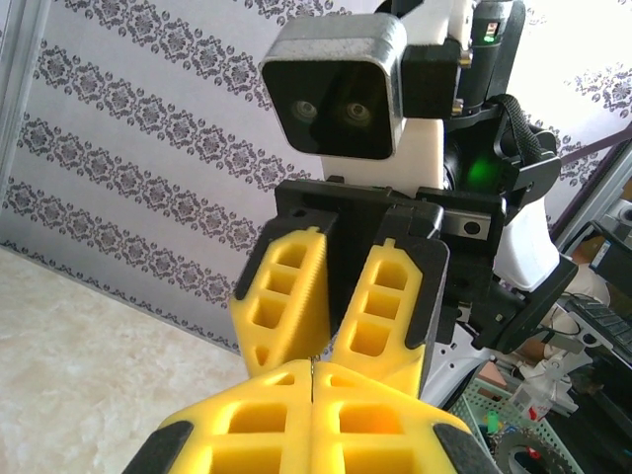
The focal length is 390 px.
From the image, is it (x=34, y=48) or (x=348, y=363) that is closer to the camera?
(x=348, y=363)

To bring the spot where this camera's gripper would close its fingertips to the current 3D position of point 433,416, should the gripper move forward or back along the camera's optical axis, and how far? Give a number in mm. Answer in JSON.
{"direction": "back", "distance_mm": 27}

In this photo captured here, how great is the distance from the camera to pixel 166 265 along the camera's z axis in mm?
794

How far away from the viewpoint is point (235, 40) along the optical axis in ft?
2.144

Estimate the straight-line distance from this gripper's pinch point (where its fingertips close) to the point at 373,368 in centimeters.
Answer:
2.5

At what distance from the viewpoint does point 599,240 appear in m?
0.708

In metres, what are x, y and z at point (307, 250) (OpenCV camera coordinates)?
(-0.001, 0.004, 0.143)

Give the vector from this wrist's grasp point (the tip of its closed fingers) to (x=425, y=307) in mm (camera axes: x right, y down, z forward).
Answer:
(35, -13, 27)

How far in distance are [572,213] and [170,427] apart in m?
0.825

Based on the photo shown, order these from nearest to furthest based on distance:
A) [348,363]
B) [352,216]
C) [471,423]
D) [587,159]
[348,363], [352,216], [587,159], [471,423]

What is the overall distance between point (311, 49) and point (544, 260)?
0.368 metres

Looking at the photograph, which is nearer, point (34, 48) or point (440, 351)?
point (440, 351)

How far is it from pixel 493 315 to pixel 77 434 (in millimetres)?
529

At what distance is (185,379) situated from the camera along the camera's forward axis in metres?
0.648

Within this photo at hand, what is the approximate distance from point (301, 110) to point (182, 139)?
2.087 ft

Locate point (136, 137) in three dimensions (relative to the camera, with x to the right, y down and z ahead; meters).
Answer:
(-0.320, -0.190, 0.716)

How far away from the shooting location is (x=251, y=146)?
710 millimetres

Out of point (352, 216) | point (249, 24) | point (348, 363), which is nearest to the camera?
point (348, 363)

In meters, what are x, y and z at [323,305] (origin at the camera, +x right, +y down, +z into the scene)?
(0.006, 0.026, 0.153)

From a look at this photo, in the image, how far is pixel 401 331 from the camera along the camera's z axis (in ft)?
0.383

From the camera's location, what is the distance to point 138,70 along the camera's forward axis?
26.66 inches

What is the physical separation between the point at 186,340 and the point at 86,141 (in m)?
0.418

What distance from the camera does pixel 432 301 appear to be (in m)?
0.121

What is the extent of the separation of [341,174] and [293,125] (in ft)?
0.138

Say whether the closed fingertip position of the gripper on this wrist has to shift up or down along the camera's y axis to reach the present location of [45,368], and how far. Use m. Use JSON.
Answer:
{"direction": "down", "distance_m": 0.148}

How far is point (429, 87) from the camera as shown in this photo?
11.8 cm
